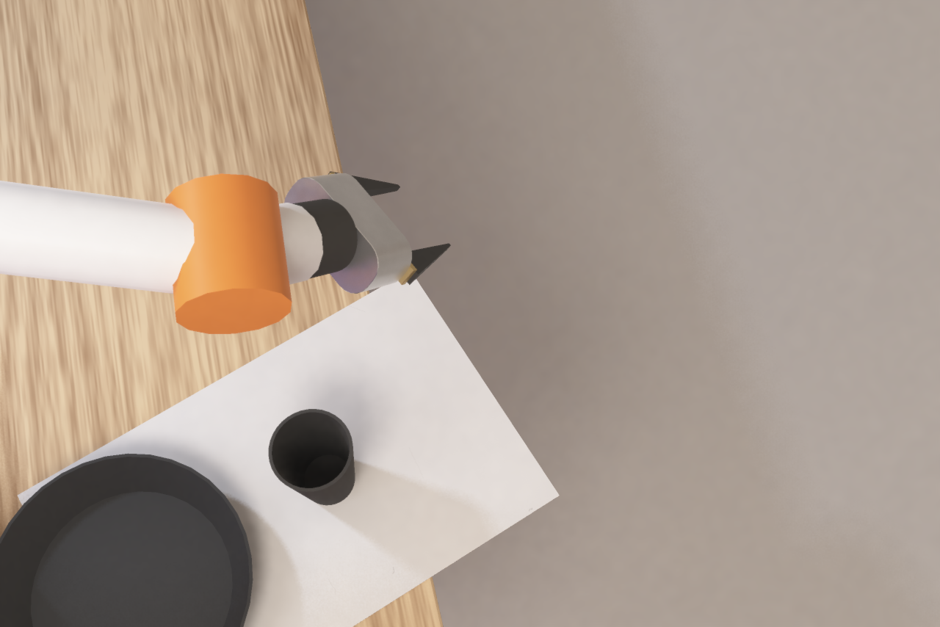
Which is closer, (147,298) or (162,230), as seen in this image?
(162,230)

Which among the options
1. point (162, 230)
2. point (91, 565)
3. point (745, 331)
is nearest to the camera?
point (162, 230)

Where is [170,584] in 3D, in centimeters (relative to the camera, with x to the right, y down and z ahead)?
(-27.7, 25.0, 101.0)

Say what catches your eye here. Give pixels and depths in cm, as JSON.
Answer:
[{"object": "cup", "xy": [313, 456], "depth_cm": 104.4}]

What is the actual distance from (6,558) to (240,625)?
8.96 inches

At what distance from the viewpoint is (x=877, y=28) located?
6.671ft

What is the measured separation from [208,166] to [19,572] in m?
0.45

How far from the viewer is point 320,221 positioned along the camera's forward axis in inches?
32.83

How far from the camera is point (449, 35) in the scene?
6.693 ft

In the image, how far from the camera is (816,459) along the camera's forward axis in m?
1.74

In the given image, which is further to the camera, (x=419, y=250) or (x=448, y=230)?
(x=448, y=230)

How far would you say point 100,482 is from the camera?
1026 mm

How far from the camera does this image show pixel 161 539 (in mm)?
1025

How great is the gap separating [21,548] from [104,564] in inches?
2.96

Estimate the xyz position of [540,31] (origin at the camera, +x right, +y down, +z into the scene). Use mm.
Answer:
(132, -526, 2040)

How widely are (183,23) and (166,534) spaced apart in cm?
58.0

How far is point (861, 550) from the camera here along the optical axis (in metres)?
1.69

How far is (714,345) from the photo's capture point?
1812 mm
